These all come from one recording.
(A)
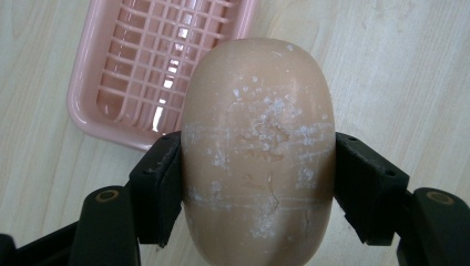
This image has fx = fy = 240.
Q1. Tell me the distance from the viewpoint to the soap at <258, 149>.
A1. 2.9 inches

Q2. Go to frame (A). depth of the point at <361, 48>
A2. 6.2 inches

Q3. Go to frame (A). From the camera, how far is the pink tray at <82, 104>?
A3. 5.1 inches

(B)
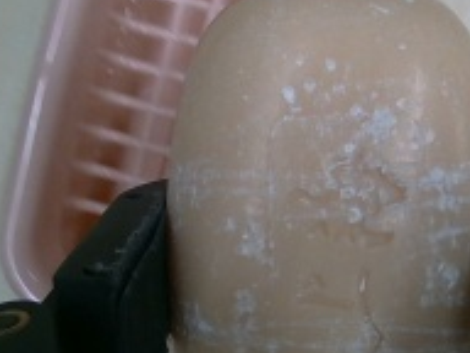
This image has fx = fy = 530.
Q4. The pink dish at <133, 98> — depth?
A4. 5.7 inches

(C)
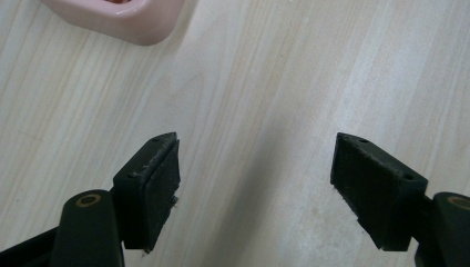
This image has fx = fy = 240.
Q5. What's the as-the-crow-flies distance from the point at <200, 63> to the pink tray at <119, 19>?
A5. 2.0 inches

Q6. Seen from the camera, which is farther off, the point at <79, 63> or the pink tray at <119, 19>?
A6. the point at <79, 63>

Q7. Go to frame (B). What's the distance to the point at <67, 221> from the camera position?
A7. 5.5 inches

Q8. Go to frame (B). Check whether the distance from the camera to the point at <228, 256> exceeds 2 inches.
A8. yes

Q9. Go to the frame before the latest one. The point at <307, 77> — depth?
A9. 3.0 inches

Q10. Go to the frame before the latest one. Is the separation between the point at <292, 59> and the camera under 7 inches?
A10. yes

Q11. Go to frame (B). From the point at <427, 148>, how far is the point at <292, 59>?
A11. 0.9 inches

